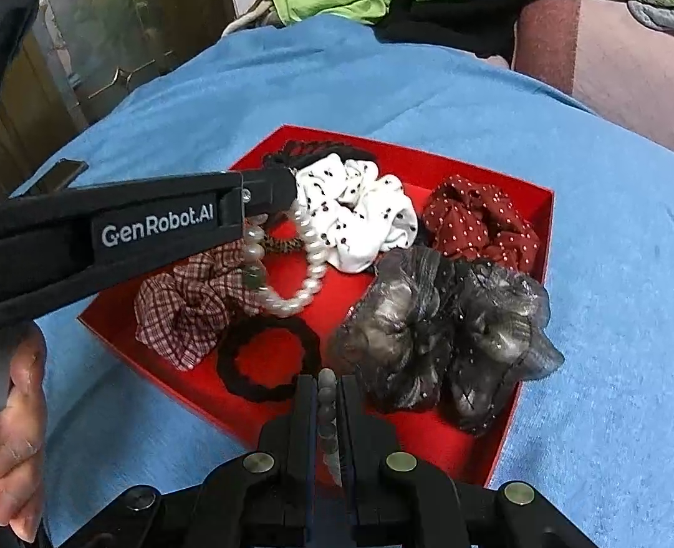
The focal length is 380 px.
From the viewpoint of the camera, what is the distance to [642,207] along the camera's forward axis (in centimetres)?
27.3

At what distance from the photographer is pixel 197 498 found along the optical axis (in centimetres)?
6.4

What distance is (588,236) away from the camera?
0.841ft

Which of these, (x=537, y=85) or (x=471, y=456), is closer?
(x=471, y=456)

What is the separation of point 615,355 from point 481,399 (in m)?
0.124

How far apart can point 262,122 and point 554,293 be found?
0.333 m

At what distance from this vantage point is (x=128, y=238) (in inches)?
2.65

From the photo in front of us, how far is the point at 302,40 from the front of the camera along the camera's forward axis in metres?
0.548

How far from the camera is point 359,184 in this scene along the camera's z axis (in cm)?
24.6

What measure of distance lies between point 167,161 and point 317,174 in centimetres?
21.7

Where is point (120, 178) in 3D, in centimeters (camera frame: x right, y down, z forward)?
(-23.5, -10.6, 36.1)

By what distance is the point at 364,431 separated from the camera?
0.092m

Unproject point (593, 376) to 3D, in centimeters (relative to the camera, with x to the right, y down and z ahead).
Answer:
(15.2, 5.9, 18.3)

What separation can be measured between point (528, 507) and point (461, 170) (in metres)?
0.247

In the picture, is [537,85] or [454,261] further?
[537,85]

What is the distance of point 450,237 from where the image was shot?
221 mm
